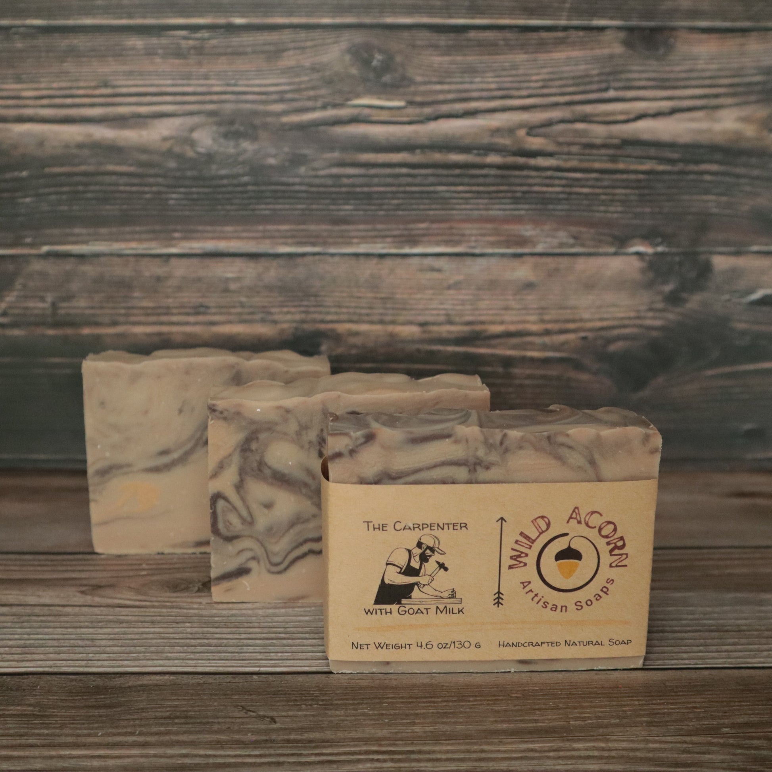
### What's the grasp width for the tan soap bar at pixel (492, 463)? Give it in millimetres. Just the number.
86

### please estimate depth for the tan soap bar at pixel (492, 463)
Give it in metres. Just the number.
0.348

